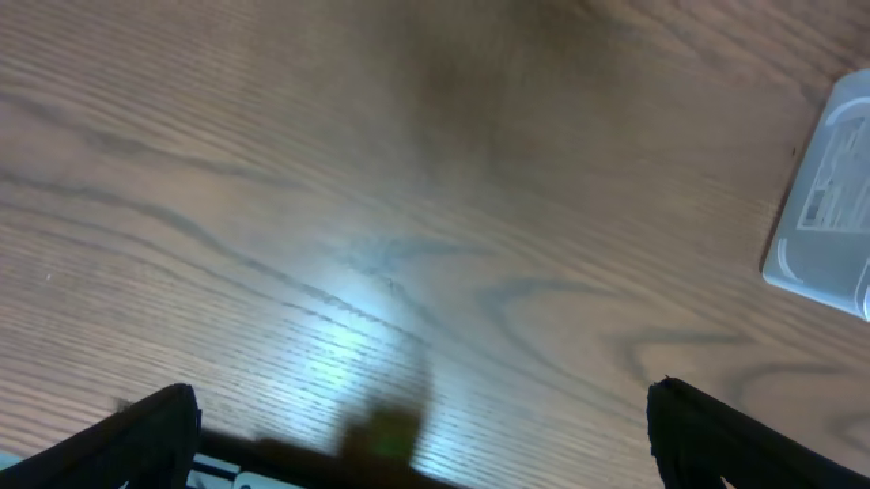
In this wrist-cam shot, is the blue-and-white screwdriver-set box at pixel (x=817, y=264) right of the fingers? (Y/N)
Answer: Y
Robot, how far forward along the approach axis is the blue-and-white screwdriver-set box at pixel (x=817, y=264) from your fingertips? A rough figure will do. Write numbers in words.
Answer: eighteen centimetres
